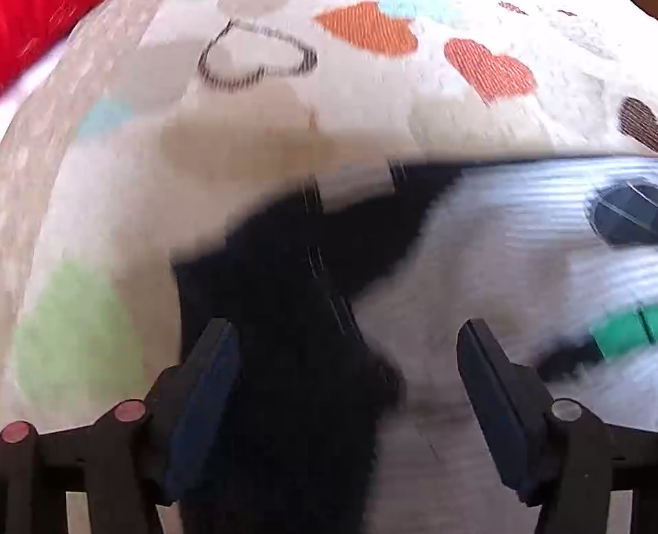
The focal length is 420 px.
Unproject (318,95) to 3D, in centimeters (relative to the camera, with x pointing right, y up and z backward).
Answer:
(-0.9, 12.7, -29.5)

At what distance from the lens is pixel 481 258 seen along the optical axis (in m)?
0.228

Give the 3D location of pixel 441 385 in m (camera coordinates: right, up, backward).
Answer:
(0.052, -0.057, -0.190)

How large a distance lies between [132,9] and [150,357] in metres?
0.391

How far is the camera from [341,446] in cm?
17.7

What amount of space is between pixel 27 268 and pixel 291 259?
0.164 meters

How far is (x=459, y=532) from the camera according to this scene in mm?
155

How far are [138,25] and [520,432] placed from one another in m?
0.460

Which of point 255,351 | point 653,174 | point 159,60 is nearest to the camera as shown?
point 255,351

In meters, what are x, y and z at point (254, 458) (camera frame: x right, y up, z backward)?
(-0.033, -0.085, -0.172)

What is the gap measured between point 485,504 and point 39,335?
238mm

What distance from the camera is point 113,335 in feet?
0.646

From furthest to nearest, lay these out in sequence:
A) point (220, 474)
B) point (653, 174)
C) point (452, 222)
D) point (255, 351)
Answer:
point (653, 174), point (452, 222), point (255, 351), point (220, 474)

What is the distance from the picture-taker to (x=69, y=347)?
7.49 inches

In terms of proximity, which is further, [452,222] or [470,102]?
[470,102]

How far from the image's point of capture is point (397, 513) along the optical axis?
0.162m

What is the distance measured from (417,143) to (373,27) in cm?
16.3

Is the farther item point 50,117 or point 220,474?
point 50,117

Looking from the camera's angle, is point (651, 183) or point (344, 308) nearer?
point (344, 308)

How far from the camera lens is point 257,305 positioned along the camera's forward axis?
0.690 feet

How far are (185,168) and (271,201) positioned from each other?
63 millimetres

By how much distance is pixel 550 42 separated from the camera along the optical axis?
1.185 feet

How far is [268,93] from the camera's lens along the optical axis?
0.294m
